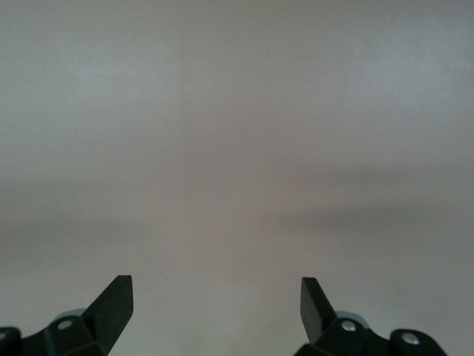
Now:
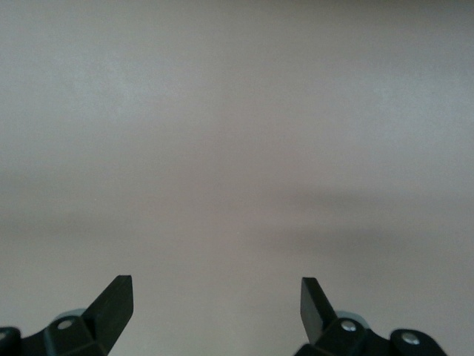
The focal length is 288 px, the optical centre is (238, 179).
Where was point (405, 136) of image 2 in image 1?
[381, 91]
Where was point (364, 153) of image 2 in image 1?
[338, 115]
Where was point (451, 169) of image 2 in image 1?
[434, 123]
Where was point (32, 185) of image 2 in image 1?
[2, 180]
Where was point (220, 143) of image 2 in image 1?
[185, 119]
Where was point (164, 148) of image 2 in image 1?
[129, 130]
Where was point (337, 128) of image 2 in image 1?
[306, 91]
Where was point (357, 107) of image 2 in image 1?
[326, 65]
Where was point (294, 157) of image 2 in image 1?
[264, 126]
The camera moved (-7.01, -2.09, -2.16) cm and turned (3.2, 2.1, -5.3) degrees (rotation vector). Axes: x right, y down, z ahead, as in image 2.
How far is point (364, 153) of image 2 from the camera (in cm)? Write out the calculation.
Same point in image 1: (338, 115)
Lens distortion: small
Without the rotation = (338, 115) rotated by (-3.2, -2.1, 5.3) degrees = (330, 141)
Shift in x = 330 - 364 = -34 px
Pixels from centre = 330 - 238 = 92 px
Depth = (focal length · move right - pixels from centre · move ahead) / shift = (288 · (-7.01) - 92 · (-2.16)) / (-34) = (-2018.88 - (-198.72)) / (-34) = -1820.16 / (-34) = 53.5 cm
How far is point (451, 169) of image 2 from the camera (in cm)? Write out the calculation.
Same point in image 1: (434, 123)
Lens distortion: small
Without the rotation = (434, 123) rotated by (-3.2, -2.1, 5.3) degrees = (421, 158)
Shift in x = 421 - 451 = -30 px
Pixels from centre = 421 - 238 = 183 px
Depth = (focal length · move right - pixels from centre · move ahead) / shift = (288 · (-7.01) - 183 · (-2.16)) / (-30) = (-2018.88 - (-395.28)) / (-30) = -1623.6 / (-30) = 54.1 cm
